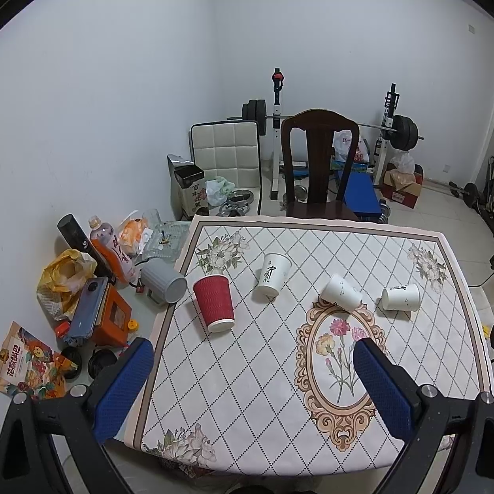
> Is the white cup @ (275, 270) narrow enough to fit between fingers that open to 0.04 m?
No
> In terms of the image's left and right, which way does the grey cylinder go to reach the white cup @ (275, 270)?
right
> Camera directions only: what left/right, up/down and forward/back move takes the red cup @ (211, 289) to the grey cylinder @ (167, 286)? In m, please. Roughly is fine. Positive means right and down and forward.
-0.11, +0.00, +0.02
